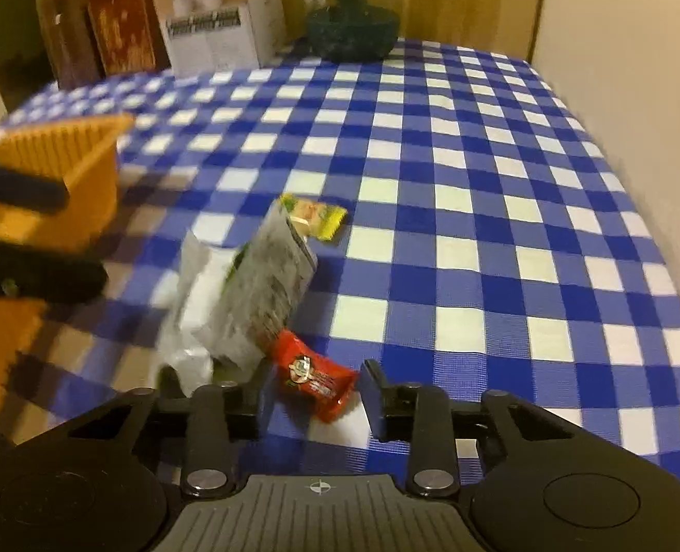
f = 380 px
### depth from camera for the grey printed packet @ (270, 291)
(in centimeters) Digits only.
17.6

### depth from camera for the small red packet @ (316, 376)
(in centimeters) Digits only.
16.4

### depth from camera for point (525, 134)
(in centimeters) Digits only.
33.9

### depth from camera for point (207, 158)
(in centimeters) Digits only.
31.2

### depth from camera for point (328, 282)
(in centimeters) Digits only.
22.2

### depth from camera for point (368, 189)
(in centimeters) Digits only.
27.8

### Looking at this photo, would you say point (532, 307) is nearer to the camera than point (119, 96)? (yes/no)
yes

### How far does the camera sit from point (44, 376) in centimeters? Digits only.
17.6

